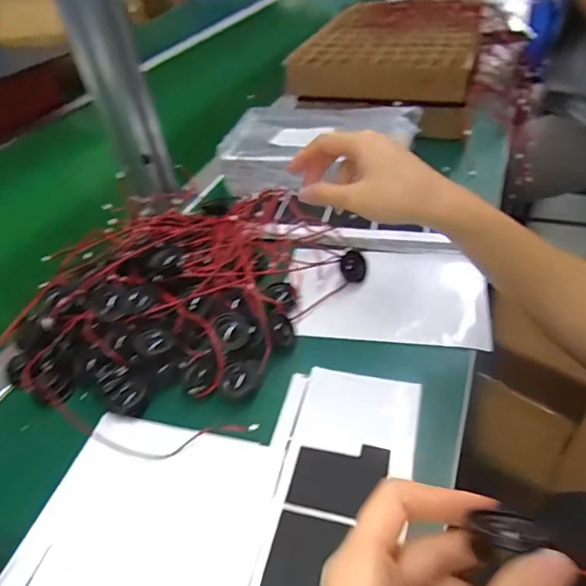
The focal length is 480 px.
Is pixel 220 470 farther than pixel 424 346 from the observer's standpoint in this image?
No

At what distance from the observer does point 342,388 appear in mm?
364

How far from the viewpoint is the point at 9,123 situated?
3.012 ft

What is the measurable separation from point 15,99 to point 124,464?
0.834m

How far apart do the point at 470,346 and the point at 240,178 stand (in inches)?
13.32

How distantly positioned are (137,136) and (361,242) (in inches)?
9.94

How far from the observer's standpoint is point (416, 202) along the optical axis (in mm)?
323

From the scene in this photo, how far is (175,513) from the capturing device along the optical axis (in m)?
0.292

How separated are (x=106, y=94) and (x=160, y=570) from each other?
16.31 inches

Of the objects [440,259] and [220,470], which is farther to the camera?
[440,259]

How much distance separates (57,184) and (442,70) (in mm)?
673

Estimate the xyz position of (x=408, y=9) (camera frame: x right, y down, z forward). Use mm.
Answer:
(206, -502, 851)

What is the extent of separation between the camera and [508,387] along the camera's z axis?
784 millimetres

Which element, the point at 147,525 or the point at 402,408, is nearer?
the point at 147,525

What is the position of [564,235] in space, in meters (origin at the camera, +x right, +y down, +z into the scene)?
(0.860, -0.181, 1.500)

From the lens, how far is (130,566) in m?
0.273

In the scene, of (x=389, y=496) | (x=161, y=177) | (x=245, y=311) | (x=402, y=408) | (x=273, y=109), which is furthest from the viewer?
(x=273, y=109)

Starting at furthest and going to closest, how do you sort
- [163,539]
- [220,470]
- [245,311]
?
1. [245,311]
2. [220,470]
3. [163,539]

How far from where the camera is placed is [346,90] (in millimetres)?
670

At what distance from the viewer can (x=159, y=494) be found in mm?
301

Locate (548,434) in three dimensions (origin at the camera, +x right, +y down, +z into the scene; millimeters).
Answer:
(413, 229, 763)

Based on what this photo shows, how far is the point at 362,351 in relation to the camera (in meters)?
0.387

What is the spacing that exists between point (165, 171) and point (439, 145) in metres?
0.357
